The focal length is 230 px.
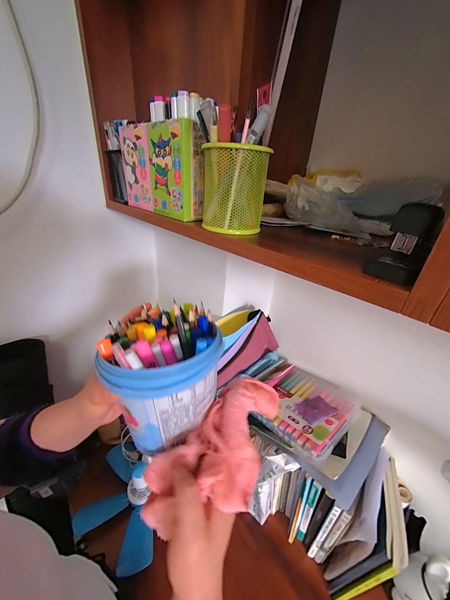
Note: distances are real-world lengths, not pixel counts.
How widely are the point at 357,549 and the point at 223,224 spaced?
2.147 ft

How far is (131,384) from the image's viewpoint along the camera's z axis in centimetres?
20.1

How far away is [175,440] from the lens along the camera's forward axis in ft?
0.801

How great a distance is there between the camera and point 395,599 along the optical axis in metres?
0.495

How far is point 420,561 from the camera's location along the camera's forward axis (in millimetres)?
470

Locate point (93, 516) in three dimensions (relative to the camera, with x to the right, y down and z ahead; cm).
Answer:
(-32.0, 52.4, 56.2)

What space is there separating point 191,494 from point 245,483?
0.053m

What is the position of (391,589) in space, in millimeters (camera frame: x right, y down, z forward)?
(364, 634, 508)

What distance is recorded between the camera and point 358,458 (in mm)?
457

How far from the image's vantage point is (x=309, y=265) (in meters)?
0.218

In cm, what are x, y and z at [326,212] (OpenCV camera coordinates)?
(14.0, -12.1, 32.1)

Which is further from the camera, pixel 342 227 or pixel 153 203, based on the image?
pixel 153 203

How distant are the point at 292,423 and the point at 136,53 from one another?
76.8 cm

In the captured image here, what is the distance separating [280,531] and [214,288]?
65.4 centimetres

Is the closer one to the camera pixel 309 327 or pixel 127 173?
pixel 127 173

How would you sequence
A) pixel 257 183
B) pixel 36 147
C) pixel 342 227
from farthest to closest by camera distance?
pixel 36 147 > pixel 342 227 > pixel 257 183

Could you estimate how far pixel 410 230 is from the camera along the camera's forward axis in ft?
0.585

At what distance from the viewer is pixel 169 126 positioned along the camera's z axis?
0.310m

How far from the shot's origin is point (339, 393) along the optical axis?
21.31 inches

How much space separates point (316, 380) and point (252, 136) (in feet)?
1.809

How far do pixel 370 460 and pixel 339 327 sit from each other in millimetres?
308

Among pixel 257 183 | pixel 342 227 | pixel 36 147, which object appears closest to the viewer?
pixel 257 183
